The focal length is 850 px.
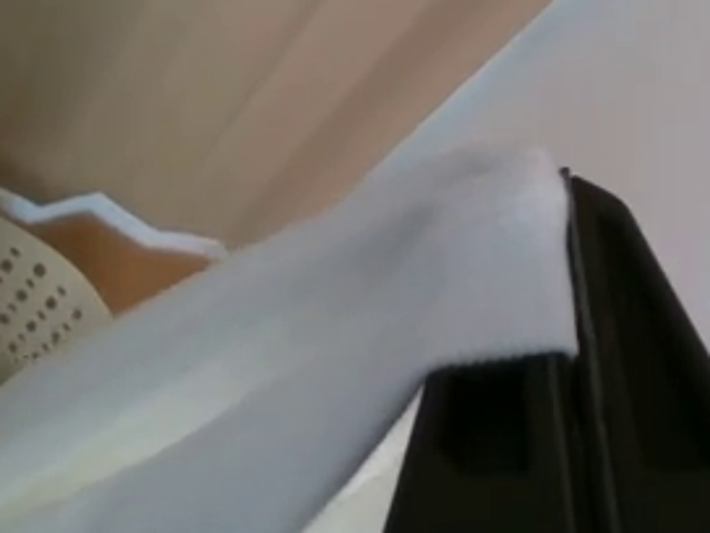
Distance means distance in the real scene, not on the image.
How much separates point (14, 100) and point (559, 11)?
750 mm

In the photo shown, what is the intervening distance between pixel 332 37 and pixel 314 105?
0.494 feet

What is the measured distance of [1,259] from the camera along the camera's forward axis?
1173mm

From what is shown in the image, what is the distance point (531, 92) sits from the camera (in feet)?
3.591

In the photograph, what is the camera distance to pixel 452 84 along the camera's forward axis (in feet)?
3.868

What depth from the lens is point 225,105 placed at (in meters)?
1.241

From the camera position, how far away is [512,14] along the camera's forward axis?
1053 mm

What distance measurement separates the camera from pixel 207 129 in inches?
50.99

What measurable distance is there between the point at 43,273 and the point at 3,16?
0.320 meters

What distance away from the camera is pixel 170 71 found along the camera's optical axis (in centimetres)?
117.6

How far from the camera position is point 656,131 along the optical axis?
0.904 metres

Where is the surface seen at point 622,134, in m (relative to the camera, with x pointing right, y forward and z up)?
(0.311, 0.946, 0.152)

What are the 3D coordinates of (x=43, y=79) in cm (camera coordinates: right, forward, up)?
(-40.7, 119.6, 24.9)

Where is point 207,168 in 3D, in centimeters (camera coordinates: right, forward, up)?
(-22.5, 139.1, 15.5)

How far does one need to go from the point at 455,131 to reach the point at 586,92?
252mm

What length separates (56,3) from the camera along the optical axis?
1.063 meters
